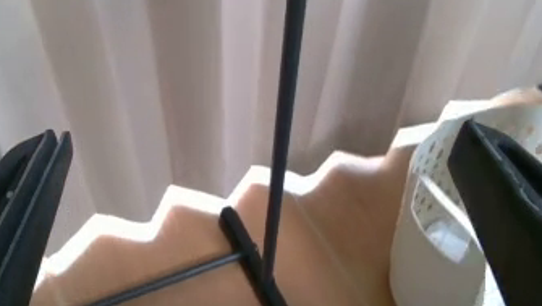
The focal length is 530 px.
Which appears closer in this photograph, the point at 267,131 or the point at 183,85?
the point at 183,85

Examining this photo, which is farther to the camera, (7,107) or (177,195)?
(177,195)

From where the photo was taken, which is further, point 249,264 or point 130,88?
point 249,264

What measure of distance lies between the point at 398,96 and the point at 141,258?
0.679m

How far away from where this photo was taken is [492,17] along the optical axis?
1.239m

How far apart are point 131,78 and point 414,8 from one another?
1.871ft

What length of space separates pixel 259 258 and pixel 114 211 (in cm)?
32.1

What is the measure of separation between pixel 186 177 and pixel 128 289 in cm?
26.4

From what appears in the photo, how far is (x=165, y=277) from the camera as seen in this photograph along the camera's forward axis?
106.8 centimetres

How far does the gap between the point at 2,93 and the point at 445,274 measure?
28.29 inches

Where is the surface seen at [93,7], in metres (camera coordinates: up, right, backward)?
(0.206, -0.252, -0.732)

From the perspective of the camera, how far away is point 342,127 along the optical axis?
49.98 inches

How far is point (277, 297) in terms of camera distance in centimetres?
103.6

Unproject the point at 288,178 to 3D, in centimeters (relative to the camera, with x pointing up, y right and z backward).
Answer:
(-6.3, 4.0, -130.4)

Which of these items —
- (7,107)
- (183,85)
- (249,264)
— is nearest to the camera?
(7,107)

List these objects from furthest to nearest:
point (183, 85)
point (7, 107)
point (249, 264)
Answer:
point (249, 264) > point (183, 85) > point (7, 107)

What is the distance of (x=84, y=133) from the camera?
917 millimetres

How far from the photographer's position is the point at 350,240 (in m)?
1.188

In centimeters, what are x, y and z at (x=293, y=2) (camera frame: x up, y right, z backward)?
(17.1, 2.4, -60.9)

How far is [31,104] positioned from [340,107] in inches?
26.32

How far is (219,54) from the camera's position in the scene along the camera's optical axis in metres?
0.898

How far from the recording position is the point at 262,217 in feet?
3.968

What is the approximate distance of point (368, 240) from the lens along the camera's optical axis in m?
1.192
